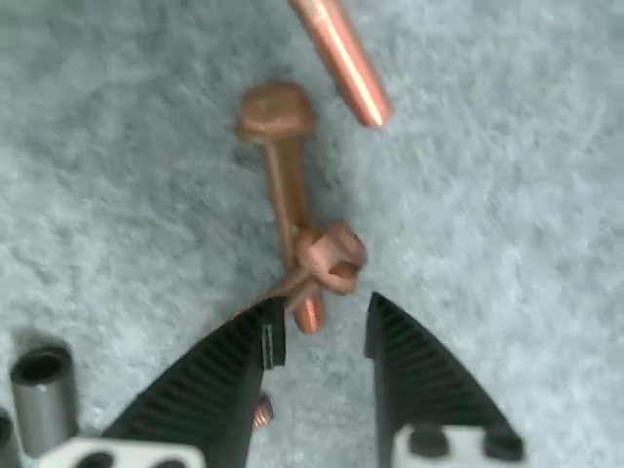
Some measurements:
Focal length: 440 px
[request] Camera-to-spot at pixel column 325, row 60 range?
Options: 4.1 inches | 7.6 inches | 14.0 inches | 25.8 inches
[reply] 4.1 inches
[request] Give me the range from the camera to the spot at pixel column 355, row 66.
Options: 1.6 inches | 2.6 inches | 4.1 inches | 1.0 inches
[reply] 4.1 inches
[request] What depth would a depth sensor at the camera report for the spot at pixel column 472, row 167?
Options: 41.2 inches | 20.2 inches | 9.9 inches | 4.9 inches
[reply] 4.9 inches
